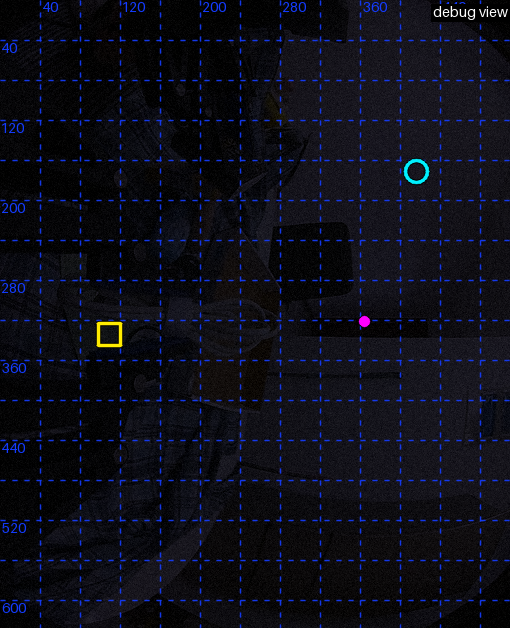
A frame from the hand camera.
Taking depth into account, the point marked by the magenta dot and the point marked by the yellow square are 426.9 centimetres apart.
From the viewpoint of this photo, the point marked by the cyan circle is 130.7 centimetres away.
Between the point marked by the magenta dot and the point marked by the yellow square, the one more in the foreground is the point marked by the yellow square.
